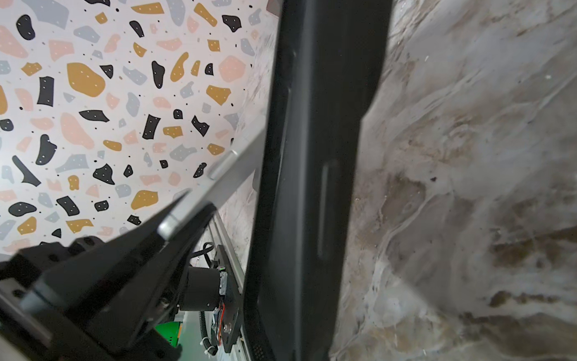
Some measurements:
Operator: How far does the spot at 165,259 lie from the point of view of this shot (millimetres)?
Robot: 150 mm or so.
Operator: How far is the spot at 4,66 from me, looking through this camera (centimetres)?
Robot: 57.8 cm or so.
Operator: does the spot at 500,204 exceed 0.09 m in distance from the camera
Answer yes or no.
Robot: yes
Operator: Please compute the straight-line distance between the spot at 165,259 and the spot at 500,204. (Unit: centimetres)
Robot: Straight line: 16.6 cm.
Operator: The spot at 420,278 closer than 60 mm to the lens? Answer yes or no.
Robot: no
